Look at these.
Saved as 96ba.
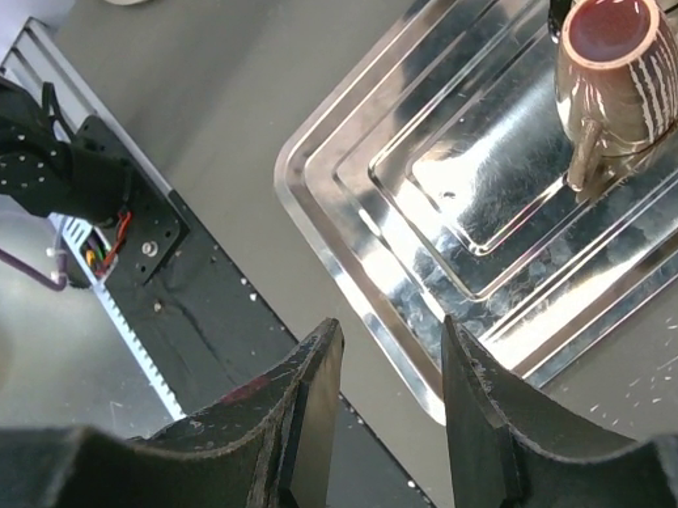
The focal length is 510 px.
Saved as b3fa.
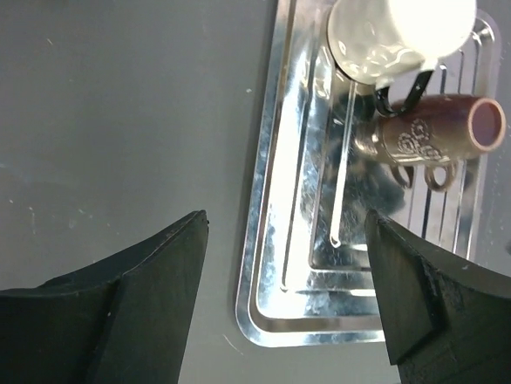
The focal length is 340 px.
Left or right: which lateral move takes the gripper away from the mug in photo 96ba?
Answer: Left.
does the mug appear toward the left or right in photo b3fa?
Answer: Right.
